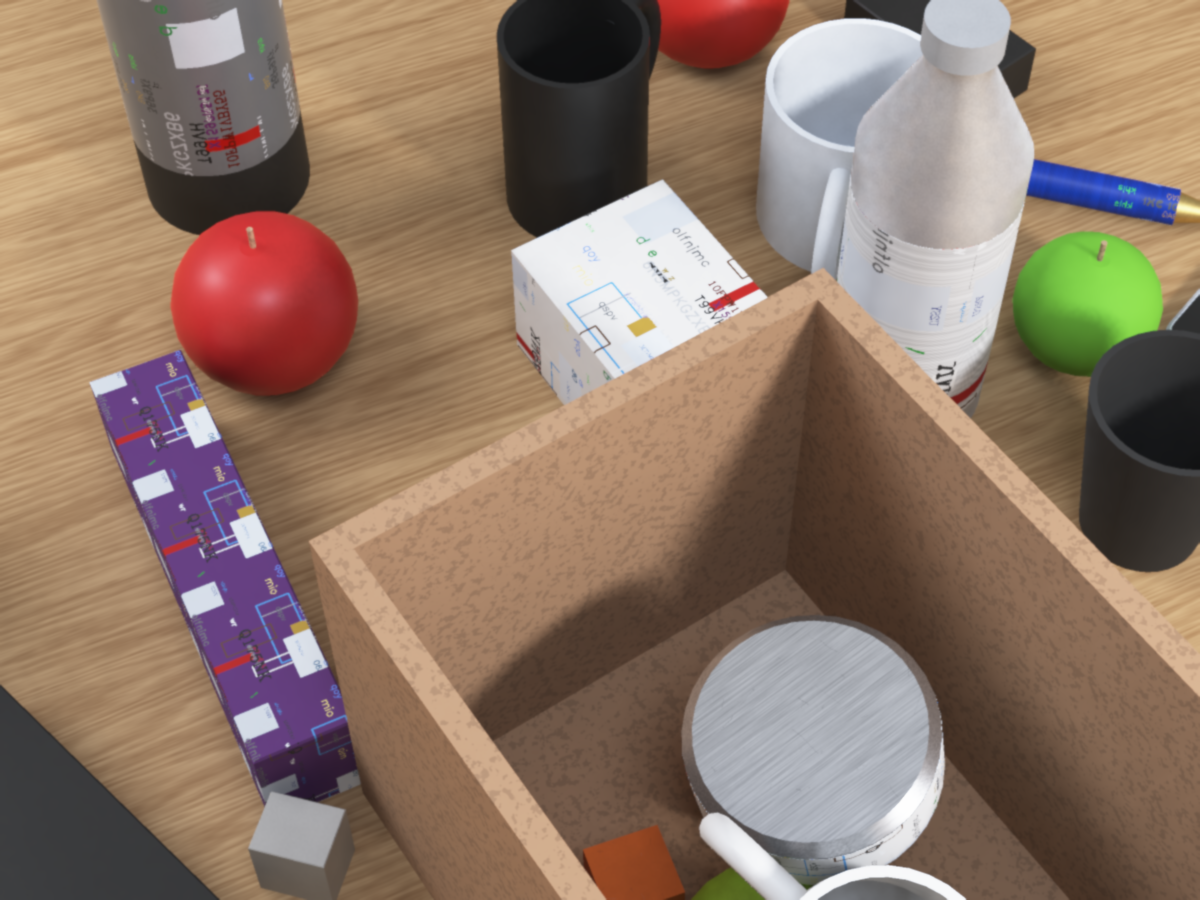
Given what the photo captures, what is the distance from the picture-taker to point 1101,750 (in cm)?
67.9

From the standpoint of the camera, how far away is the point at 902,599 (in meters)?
0.76

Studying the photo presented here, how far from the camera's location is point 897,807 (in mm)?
660

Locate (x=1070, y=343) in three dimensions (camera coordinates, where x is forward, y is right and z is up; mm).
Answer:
(863, 195, 44)

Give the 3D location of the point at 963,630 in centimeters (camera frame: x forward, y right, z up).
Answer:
(72.4, 12.6, -6.3)

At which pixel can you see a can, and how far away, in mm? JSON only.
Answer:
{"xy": [816, 744], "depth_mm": 675}

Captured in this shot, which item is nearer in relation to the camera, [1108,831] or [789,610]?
[1108,831]

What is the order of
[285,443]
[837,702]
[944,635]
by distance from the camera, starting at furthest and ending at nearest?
[285,443] → [944,635] → [837,702]

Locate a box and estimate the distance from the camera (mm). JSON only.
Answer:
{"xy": [228, 582], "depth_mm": 782}

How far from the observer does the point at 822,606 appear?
2.696 ft

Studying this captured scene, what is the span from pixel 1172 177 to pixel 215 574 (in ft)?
1.58

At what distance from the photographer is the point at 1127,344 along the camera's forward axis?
2.639ft

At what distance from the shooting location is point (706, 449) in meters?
0.73

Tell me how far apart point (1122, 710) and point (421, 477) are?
328 mm

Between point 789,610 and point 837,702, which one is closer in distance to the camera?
point 837,702

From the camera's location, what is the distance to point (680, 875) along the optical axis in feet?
2.49

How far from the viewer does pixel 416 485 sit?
658mm

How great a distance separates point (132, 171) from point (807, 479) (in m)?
0.38

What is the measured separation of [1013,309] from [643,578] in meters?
0.23
